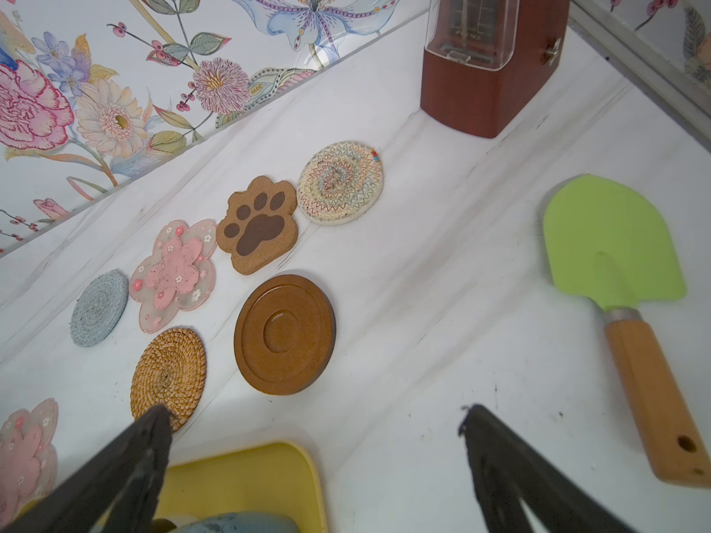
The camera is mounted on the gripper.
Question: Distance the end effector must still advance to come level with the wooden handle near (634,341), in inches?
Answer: 2.9 inches

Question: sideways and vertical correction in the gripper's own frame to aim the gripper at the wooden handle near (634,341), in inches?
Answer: 7.7 inches to the right, 1.5 inches down

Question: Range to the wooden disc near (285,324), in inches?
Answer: 11.8 inches

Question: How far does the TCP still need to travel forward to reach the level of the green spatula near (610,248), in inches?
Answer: 5.1 inches

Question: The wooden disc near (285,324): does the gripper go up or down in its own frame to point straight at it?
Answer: down

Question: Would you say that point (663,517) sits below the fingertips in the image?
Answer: yes

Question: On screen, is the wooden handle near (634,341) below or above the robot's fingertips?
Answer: above

